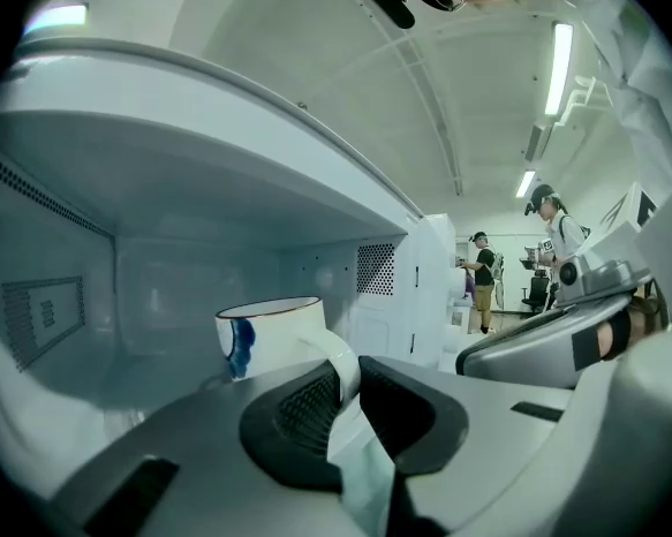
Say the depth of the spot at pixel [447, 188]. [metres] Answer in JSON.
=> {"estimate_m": 4.03}
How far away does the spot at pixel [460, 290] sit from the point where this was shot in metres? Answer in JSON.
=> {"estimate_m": 0.19}
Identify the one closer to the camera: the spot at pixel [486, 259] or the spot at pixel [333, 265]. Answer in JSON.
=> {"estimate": "spot at pixel [333, 265]"}
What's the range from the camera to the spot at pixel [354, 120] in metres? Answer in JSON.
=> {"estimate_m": 2.41}
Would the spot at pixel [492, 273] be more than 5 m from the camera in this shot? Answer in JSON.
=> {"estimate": false}
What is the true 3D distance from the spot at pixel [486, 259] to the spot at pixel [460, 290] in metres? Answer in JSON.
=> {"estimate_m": 2.89}
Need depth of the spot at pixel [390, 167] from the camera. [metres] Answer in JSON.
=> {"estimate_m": 3.60}
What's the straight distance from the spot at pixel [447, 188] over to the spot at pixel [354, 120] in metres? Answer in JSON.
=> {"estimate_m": 3.21}
